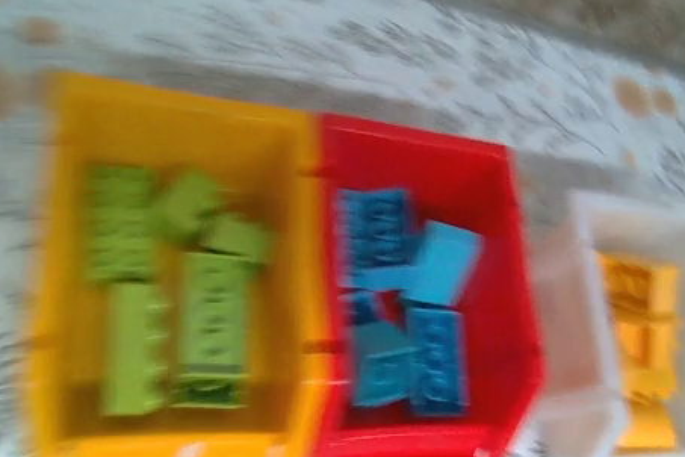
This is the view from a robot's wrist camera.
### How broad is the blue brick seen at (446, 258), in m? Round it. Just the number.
0.03

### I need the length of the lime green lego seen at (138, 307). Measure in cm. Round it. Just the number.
6

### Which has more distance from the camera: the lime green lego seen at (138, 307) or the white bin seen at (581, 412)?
white bin

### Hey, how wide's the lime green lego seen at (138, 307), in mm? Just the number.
25

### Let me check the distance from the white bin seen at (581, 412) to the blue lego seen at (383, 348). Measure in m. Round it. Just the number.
0.13

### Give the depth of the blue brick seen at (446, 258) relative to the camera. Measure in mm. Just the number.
344

